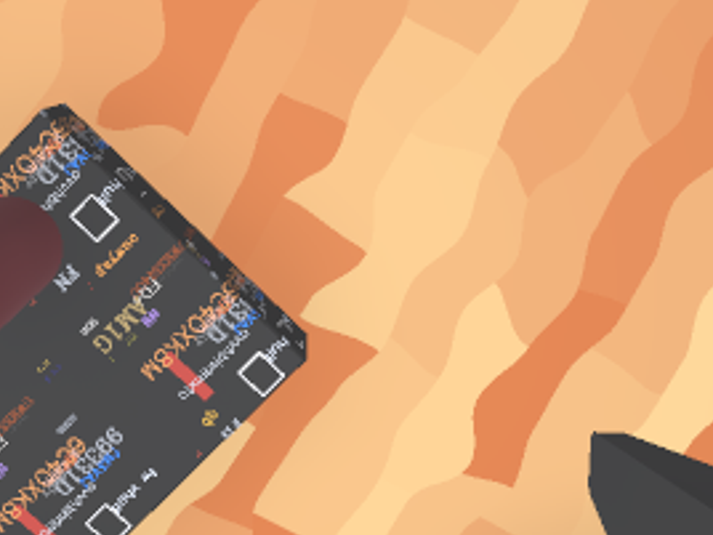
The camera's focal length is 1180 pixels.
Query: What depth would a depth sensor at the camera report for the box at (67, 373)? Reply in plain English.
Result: Somewhere near 0.341m.
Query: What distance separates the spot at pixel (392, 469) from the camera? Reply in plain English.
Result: I'd say 0.386m.
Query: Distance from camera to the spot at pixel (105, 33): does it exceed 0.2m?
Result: Yes
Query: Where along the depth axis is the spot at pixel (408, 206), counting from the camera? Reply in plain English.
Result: About 0.369m from the camera.
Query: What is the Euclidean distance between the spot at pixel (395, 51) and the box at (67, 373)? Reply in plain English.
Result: Around 0.137m, point to point.
